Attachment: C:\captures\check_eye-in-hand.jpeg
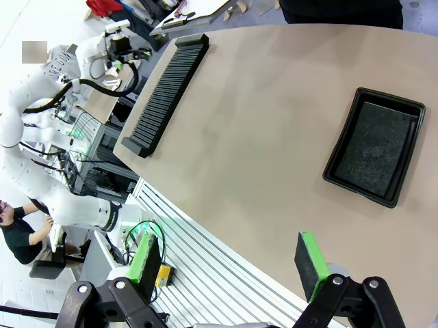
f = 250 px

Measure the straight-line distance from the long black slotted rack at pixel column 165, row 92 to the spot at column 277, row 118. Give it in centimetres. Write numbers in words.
Forty-eight centimetres
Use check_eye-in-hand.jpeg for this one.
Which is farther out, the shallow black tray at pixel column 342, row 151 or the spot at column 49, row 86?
The spot at column 49, row 86
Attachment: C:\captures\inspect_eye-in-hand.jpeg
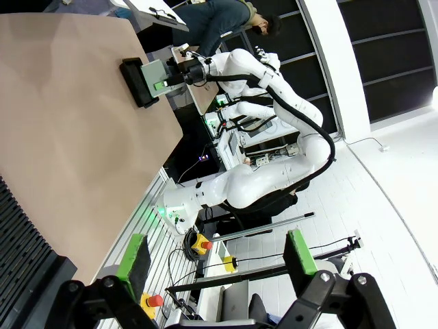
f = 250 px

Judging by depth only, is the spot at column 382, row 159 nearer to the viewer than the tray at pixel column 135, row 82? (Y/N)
N
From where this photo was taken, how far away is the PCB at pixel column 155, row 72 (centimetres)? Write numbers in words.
Eighty-four centimetres
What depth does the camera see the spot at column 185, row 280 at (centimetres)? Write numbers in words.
One hundred centimetres
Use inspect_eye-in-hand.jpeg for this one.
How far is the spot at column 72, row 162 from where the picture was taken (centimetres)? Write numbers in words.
Forty-seven centimetres
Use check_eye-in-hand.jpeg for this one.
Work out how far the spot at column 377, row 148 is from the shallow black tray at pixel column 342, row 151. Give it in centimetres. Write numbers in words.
Six centimetres
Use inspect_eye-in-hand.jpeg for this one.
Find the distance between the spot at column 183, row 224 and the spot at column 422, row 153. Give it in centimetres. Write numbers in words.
Four hundred twenty-three centimetres
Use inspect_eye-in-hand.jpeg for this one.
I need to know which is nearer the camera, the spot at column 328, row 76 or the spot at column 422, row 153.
The spot at column 422, row 153
